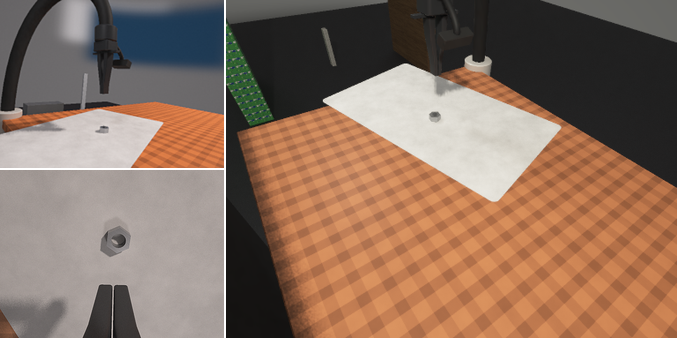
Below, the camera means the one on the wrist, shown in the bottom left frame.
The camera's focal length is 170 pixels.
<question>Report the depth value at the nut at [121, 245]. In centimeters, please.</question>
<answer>about 19.8 centimeters</answer>
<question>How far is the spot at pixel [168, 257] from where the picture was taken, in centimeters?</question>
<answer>about 21.4 centimeters</answer>
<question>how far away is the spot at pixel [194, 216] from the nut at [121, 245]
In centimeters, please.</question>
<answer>about 8.9 centimeters</answer>
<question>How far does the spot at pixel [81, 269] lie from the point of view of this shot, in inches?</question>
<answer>about 8.6 inches</answer>
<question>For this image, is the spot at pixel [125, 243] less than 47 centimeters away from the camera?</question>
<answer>yes</answer>
